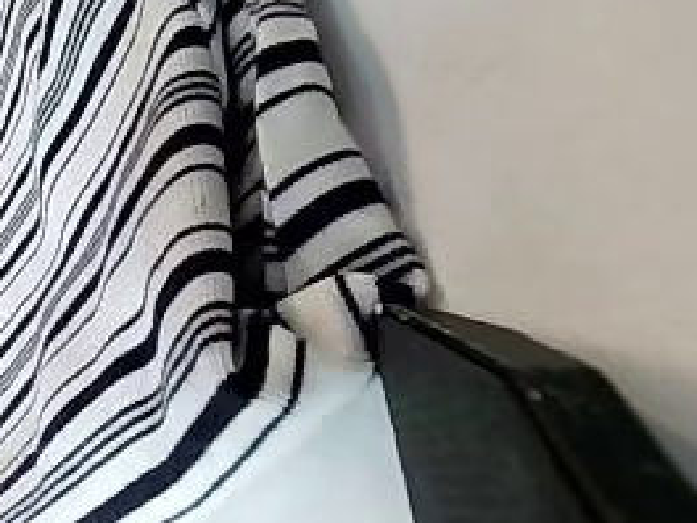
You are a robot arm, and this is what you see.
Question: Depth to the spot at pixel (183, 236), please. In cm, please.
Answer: Depth: 11.6 centimetres.

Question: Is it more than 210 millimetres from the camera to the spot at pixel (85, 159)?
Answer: no

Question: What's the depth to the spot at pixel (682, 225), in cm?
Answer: Somewhere near 8.8 centimetres.

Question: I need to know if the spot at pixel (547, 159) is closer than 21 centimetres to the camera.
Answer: yes

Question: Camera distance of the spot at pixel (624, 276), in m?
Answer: Maybe 0.090 metres.

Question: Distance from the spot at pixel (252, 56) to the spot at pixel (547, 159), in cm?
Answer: I get 5.0 centimetres.

